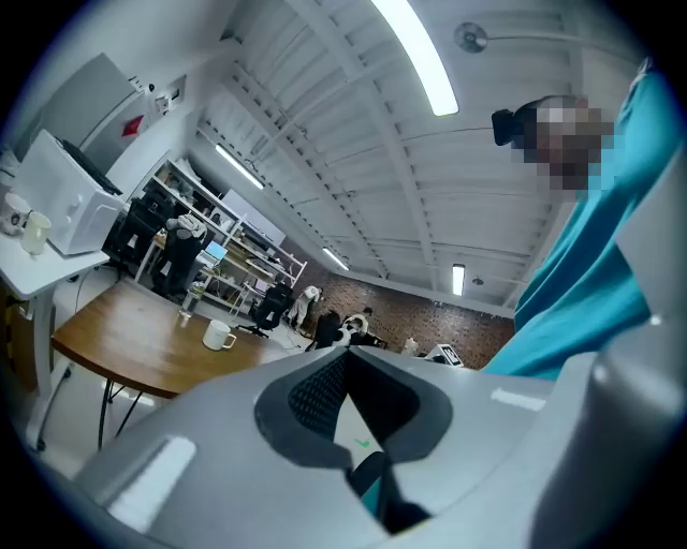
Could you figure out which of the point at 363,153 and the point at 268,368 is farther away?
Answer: point at 363,153
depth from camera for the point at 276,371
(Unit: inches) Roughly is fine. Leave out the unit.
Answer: 3
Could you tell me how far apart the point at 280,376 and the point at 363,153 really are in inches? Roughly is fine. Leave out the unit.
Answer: 114
